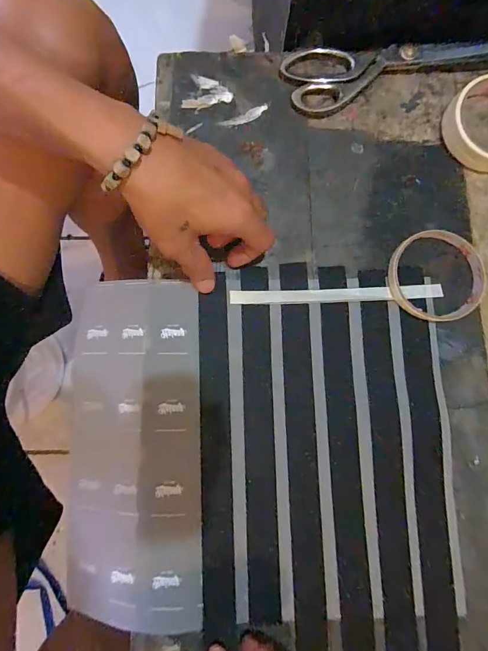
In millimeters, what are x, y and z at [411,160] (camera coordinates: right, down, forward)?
(167, -167, 347)

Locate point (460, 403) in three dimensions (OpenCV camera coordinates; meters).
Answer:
(0.189, 0.064, 0.338)

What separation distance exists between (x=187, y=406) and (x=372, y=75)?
0.360 metres

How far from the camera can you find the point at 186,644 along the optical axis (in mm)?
314

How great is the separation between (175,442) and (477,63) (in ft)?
1.518

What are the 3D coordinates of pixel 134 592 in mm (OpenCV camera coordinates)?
(-84, 199, 314)

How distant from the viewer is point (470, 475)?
0.340 metres

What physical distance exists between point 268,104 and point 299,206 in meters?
0.109

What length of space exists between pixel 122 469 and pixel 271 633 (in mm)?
167

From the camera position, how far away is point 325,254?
341 mm

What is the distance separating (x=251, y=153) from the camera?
33.6 cm

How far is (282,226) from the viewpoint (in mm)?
339

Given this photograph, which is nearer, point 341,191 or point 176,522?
point 176,522

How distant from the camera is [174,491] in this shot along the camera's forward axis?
315 millimetres

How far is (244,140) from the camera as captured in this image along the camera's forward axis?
1.105 ft

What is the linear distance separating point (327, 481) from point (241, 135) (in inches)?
13.47

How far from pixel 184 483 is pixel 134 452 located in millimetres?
48

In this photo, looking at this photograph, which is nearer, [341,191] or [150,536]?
[150,536]

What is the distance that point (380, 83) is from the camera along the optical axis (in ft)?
1.120

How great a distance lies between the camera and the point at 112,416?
1.062 ft
